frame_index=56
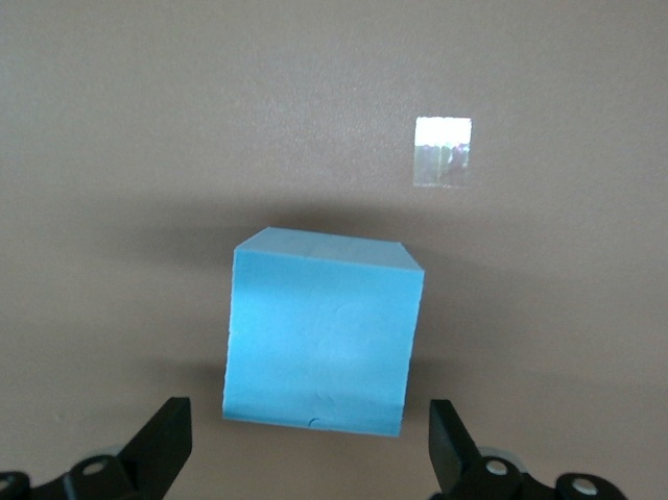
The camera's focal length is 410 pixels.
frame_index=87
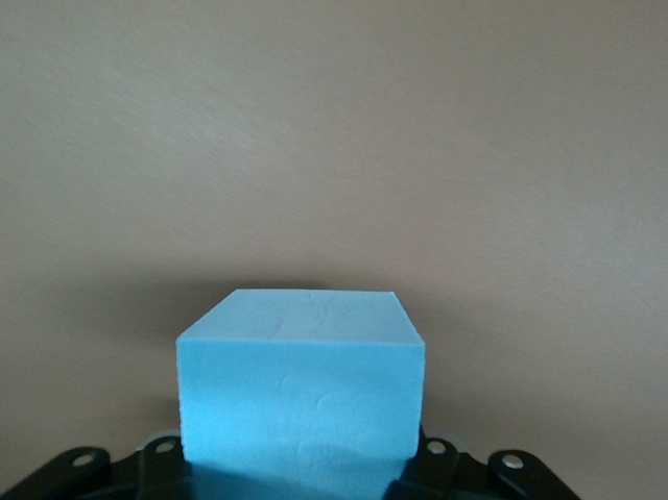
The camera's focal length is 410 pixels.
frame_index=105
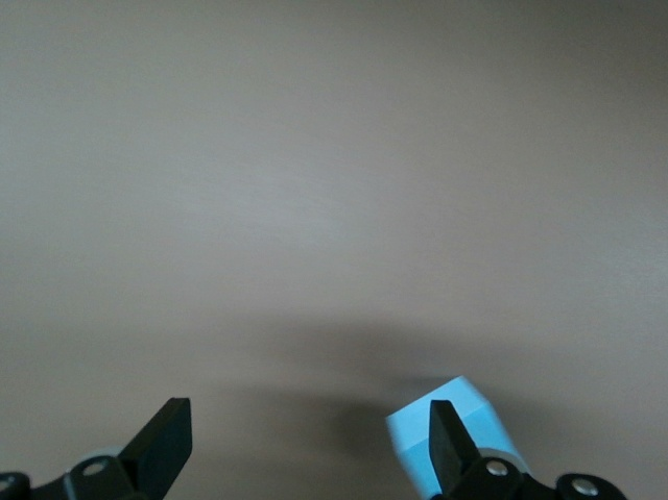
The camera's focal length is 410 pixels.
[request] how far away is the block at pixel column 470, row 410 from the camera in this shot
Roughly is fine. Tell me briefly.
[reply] About 28 centimeters.
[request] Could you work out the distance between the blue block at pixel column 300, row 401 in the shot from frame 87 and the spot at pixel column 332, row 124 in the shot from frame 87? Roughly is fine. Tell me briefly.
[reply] ~11 centimeters
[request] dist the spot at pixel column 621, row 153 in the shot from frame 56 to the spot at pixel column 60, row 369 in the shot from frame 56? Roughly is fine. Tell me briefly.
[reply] Approximately 27 centimeters.
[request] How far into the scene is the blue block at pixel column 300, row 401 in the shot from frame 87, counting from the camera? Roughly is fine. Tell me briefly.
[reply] Roughly 11 centimeters.
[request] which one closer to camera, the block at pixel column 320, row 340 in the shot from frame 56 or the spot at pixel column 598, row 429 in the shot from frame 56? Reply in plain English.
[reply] The block at pixel column 320, row 340 in the shot from frame 56, I think.
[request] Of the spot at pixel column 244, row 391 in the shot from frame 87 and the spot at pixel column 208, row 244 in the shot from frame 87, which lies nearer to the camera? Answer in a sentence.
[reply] The closer one is the spot at pixel column 244, row 391 in the shot from frame 87.
